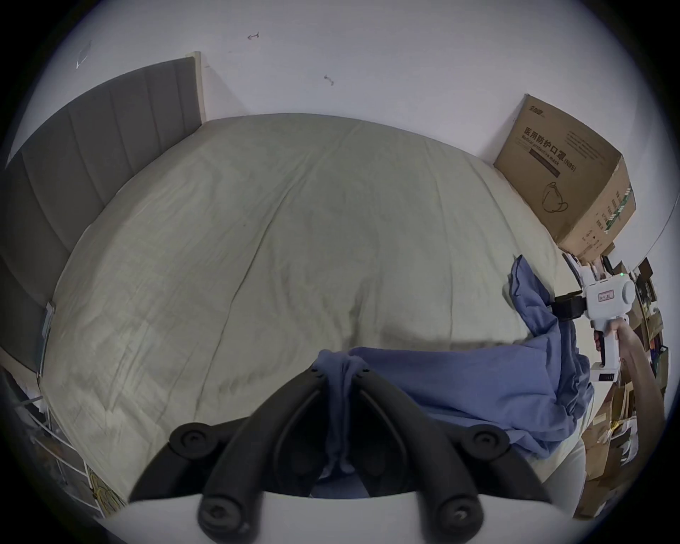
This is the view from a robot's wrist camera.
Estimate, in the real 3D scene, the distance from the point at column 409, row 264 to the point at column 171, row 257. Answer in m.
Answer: 0.331 m.
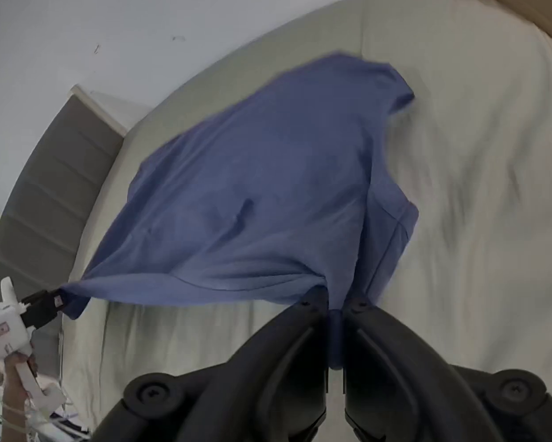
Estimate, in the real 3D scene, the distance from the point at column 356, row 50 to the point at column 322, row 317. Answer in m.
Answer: 0.469 m.
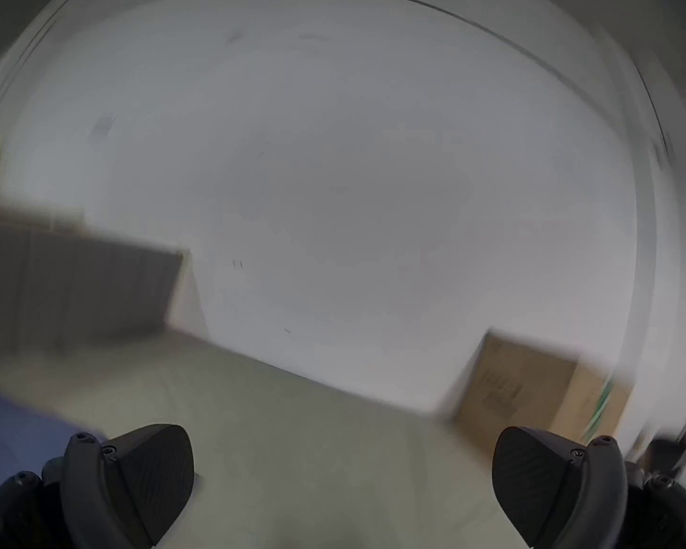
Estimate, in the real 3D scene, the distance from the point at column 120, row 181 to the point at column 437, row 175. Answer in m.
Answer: 1.784 m.
